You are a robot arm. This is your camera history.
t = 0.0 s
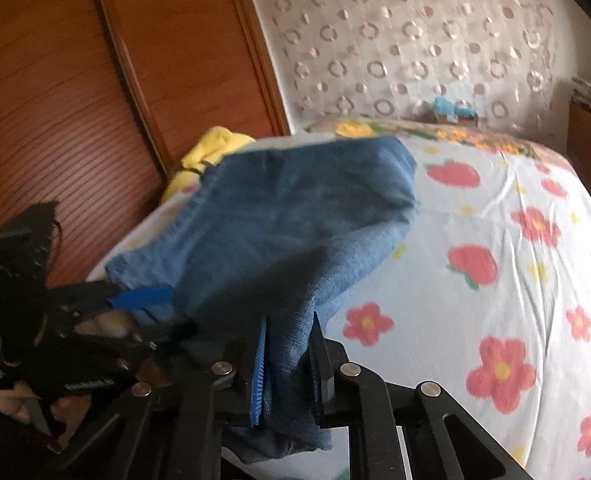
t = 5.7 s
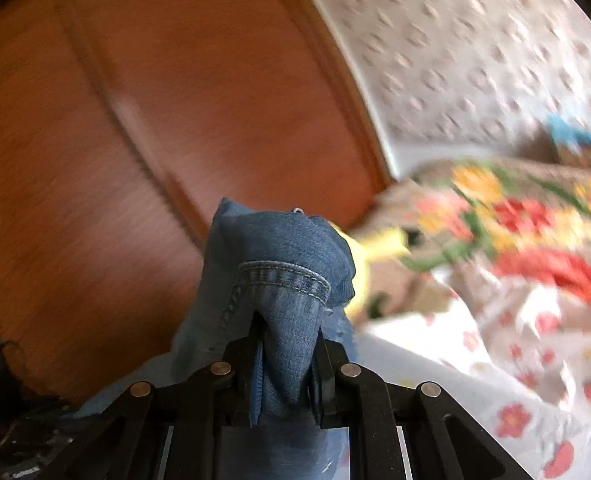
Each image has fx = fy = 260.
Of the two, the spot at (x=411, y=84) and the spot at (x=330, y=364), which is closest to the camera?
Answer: The spot at (x=330, y=364)
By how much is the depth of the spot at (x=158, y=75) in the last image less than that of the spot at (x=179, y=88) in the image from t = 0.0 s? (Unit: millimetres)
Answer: 319 millimeters
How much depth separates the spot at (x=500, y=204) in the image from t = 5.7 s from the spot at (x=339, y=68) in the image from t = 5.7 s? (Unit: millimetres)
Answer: About 152 millimeters
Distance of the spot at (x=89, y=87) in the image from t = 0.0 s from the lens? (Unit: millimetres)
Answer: About 537 millimeters
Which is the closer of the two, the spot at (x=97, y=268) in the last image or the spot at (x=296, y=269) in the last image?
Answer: The spot at (x=296, y=269) in the last image
